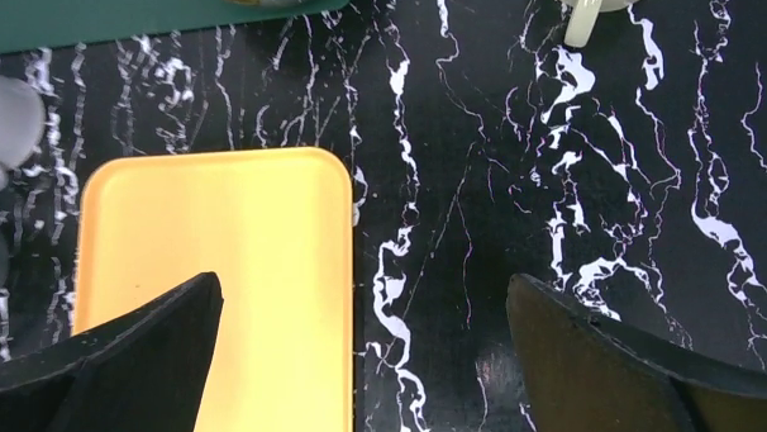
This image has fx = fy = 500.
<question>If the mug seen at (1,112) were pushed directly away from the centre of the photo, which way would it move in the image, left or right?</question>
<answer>left</answer>
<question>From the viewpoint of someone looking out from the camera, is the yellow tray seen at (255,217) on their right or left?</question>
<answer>left</answer>
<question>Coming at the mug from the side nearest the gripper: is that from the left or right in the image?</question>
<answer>right</answer>
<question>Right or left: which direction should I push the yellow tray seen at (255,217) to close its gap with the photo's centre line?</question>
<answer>right</answer>
